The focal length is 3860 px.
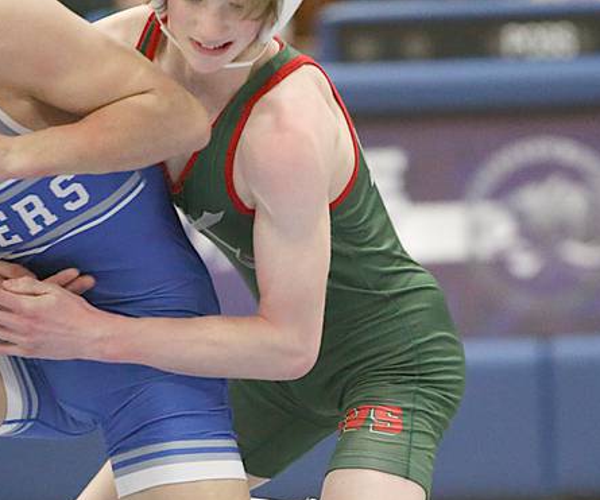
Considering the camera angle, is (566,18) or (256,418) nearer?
(256,418)

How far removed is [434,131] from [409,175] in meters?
0.14

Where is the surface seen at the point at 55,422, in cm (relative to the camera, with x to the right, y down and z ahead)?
(-38, 27, 607)

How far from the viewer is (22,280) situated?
5593 mm

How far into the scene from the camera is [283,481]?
10.6 metres

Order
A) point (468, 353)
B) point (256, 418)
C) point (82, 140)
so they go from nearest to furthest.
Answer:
point (82, 140), point (256, 418), point (468, 353)

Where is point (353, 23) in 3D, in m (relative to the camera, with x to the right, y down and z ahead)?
(0.16, -0.67, 11.40)

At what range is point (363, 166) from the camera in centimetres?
610

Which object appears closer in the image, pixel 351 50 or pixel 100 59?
pixel 100 59

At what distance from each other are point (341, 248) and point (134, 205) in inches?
14.4

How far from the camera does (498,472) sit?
10.6m

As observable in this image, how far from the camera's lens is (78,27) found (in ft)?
18.1

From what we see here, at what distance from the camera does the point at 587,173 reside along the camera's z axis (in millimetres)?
10698

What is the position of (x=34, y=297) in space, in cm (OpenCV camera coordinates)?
(-38, 7, 555)

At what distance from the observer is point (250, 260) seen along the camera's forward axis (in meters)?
5.98

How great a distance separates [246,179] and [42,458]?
16.9 ft

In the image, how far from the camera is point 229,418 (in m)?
5.94

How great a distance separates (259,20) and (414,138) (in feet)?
17.5

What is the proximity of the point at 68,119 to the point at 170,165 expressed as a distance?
27cm

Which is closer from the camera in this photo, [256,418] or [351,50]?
[256,418]

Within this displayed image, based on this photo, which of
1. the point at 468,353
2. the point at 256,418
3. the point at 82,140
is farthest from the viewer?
the point at 468,353

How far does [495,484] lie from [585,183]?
0.87m

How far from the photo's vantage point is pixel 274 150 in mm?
5534
